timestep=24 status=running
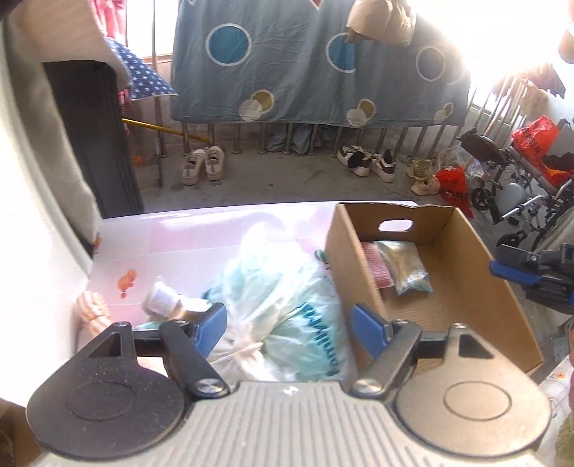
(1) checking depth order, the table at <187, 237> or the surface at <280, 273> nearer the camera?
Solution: the surface at <280, 273>
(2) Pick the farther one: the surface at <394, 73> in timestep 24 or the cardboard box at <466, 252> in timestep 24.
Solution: the surface at <394, 73> in timestep 24
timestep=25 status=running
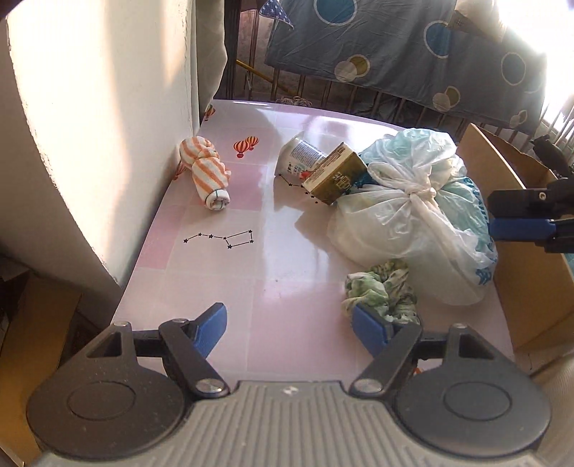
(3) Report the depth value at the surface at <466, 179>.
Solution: roughly 0.29 m
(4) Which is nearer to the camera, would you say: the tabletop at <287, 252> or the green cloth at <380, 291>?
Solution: the green cloth
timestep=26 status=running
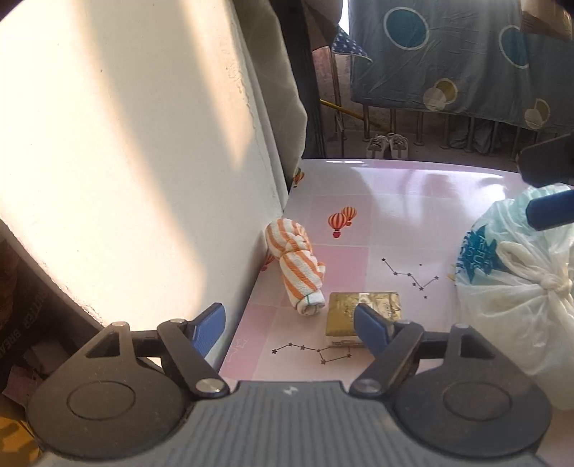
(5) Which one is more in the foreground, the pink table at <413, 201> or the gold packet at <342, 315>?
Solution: the gold packet
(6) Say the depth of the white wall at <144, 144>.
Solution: roughly 0.17 m
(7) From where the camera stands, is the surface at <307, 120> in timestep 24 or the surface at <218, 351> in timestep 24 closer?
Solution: the surface at <218, 351> in timestep 24
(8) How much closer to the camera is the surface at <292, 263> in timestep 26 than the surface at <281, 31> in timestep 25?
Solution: 0.73 m
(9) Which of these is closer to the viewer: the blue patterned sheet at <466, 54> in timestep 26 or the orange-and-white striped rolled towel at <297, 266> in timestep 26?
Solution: the orange-and-white striped rolled towel
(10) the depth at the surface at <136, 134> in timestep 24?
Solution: roughly 1.26 m
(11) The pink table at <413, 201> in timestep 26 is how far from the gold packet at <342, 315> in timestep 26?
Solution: roughly 0.23 m
